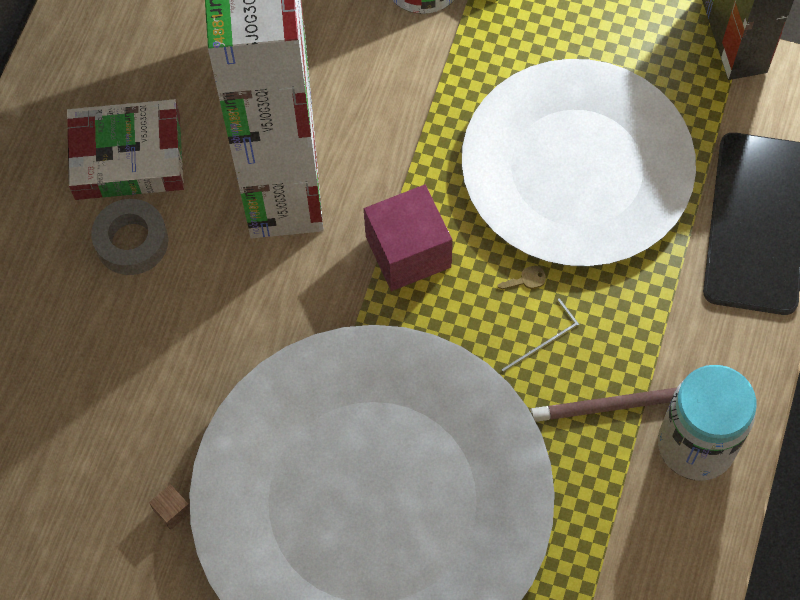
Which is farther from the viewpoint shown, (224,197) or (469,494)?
(224,197)

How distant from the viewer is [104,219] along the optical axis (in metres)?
1.322

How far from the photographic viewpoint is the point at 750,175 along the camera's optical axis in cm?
134.2

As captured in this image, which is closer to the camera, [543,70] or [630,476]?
[630,476]

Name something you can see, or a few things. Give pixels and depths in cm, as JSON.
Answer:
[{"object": "pen", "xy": [602, 404], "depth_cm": 126.1}, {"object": "jar", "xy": [707, 422], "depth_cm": 116.2}]

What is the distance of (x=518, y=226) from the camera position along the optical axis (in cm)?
131.9

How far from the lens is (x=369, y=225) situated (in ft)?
4.222

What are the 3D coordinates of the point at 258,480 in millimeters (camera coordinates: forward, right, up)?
(1245, -106, -136)

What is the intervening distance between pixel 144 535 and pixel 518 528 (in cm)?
27.9

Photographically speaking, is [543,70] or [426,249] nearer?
[426,249]

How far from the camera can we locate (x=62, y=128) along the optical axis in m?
1.377

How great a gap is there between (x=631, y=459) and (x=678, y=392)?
101 mm

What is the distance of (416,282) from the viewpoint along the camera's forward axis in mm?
1314

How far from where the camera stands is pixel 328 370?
50.09 inches

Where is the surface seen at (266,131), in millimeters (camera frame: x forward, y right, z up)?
(1178, -95, 120)

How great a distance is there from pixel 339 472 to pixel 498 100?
1.113 ft

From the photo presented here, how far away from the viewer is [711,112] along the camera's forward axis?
4.500 feet

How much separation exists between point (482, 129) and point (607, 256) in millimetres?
150
